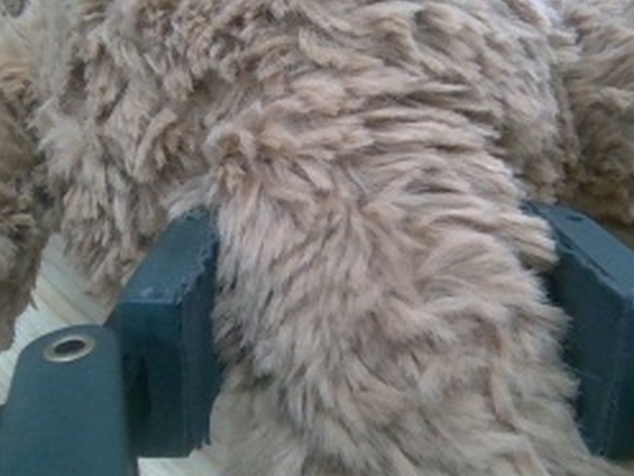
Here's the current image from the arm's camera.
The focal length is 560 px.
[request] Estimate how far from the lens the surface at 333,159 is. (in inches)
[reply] 3.2 inches
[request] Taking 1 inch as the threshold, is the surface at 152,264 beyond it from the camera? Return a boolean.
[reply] True
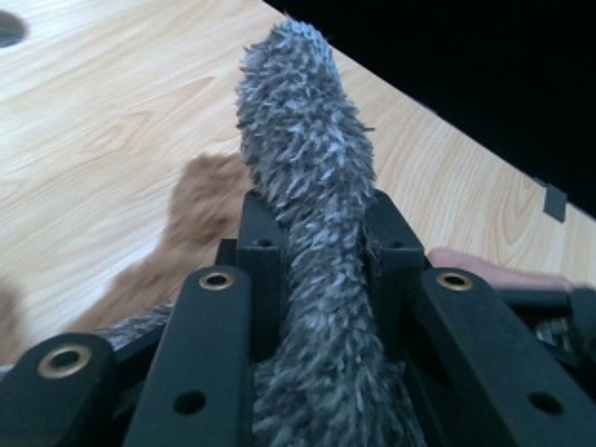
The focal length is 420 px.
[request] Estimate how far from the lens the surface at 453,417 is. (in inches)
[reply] 2.4 inches
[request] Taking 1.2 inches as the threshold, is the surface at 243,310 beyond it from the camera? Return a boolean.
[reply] True
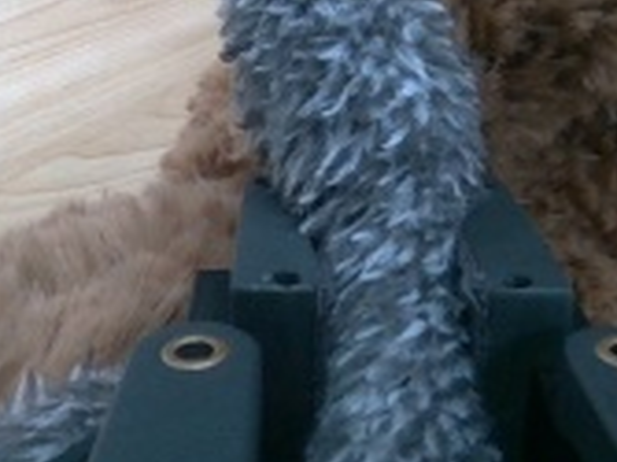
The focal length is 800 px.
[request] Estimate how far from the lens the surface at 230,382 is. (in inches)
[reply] 2.9 inches
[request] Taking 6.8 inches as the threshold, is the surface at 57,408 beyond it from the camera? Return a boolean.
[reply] False
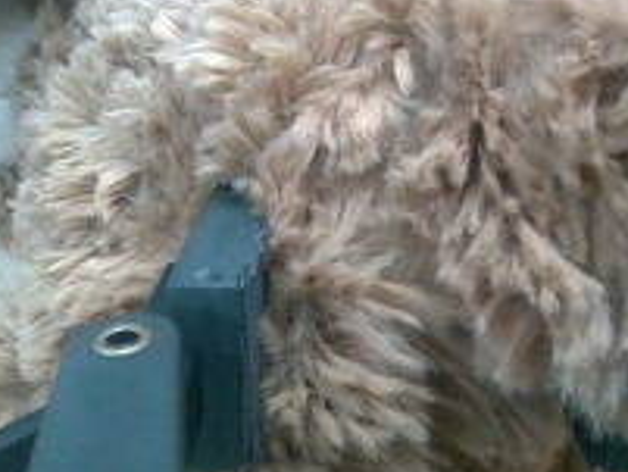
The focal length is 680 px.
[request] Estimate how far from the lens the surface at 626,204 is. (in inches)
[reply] 2.4 inches
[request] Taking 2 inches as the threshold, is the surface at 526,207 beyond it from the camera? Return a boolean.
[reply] True
